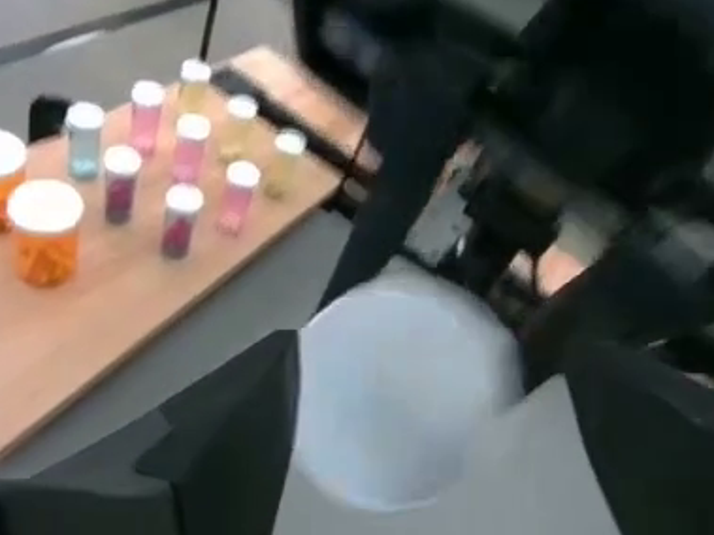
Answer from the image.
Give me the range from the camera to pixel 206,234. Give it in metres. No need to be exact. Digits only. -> 0.53
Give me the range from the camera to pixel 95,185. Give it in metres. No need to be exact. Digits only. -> 0.52
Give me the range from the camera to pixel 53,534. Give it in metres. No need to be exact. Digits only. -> 0.04
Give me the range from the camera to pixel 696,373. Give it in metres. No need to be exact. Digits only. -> 0.19
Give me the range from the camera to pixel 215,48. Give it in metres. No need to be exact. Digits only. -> 2.30
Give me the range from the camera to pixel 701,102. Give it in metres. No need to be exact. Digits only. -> 0.15
